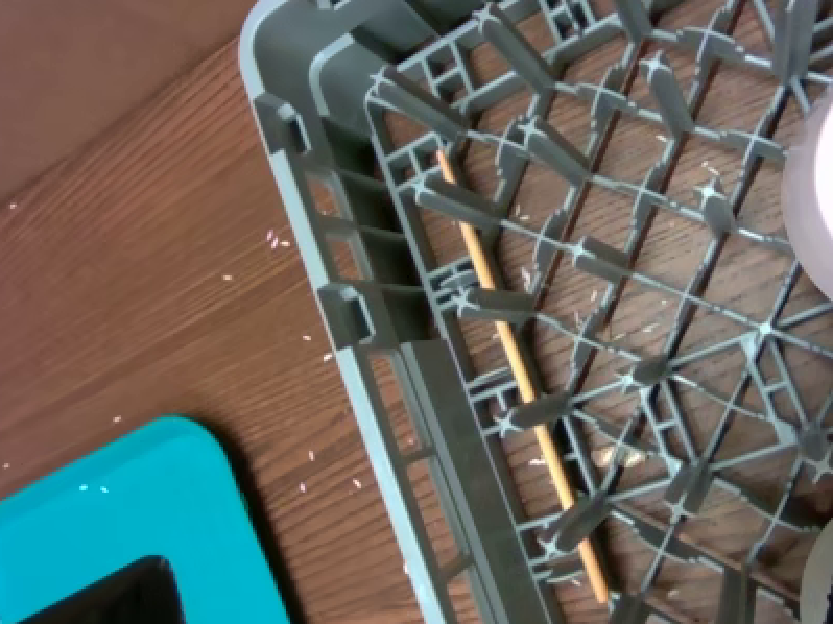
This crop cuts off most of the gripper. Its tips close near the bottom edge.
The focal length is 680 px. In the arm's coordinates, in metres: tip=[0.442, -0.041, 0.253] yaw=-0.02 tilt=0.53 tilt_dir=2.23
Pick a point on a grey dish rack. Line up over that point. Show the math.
Grey dish rack: pixel (362, 44)
Where the gripper would land: (680, 413)
Error right in the picture ≈ -0.157 m
Error up in the picture ≈ 0.184 m
Picture right, in the arm's axes = (cos(yaw), sin(yaw)) = (cos(-0.02), sin(-0.02)) = (1.000, -0.020)
Picture up, in the arm's axes = (-sin(yaw), cos(yaw)) = (0.020, 1.000)
Move = error right × picture right + error up × picture up = -0.157 × (1.000, -0.020) + 0.184 × (0.020, 1.000) = (-0.153, 0.187) m
Goal = tip + move = (0.442, -0.041) + (-0.153, 0.187) = (0.289, 0.146) m
Length of the move = √((-0.153)² + 0.187²) = 0.242 m
Lined up to begin with (within 0.02 m)? 0.242 ≥ 0.02, so no
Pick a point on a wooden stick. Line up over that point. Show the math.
Wooden stick: pixel (468, 234)
Where the gripper would land: (680, 413)
Error right in the picture ≈ -0.105 m
Error up in the picture ≈ 0.088 m
Picture right, in the arm's axes = (cos(yaw), sin(yaw)) = (cos(-0.02), sin(-0.02)) = (1.000, -0.020)
Picture up, in the arm's axes = (-sin(yaw), cos(yaw)) = (0.020, 1.000)
Move = error right × picture right + error up × picture up = -0.105 × (1.000, -0.020) + 0.088 × (0.020, 1.000) = (-0.103, 0.090) m
Goal = tip + move = (0.442, -0.041) + (-0.103, 0.090) = (0.339, 0.049) m
Length of the move = √((-0.103)² + 0.090²) = 0.137 m
Lined up to begin with (within 0.02 m)? 0.137 ≥ 0.02, so no
